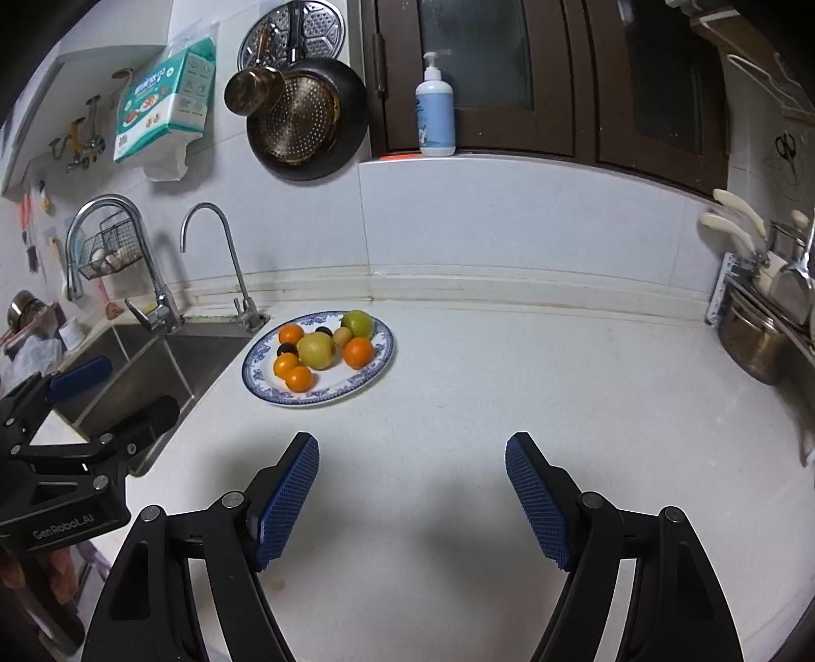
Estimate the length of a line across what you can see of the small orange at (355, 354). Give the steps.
Physical size: about 3.9 cm
Opposite edges: (347, 363), (369, 341)
Apparent size = sqrt((369 - 347)^2 + (363 - 341)^2) = 31 px
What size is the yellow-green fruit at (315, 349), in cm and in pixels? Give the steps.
Physical size: about 4.7 cm
Opposite edges: (315, 332), (315, 369)
Apparent size = 369 - 332 = 37 px
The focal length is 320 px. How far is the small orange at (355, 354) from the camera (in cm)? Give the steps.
Distance from the camera = focal length * physical size / apparent size = 320 * 3.9 / 31 = 40.3 cm
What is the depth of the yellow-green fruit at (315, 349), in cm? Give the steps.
Distance from the camera = focal length * physical size / apparent size = 320 * 4.7 / 37 = 40.6 cm
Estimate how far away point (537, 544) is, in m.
0.20
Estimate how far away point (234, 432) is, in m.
0.32
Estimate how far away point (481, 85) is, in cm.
38.5
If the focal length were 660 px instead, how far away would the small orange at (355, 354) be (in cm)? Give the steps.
Distance from the camera = focal length * physical size / apparent size = 660 * 3.9 / 31 = 83.0 cm
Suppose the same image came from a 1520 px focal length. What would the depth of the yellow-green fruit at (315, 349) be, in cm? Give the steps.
Distance from the camera = focal length * physical size / apparent size = 1520 * 4.7 / 37 = 193.1 cm
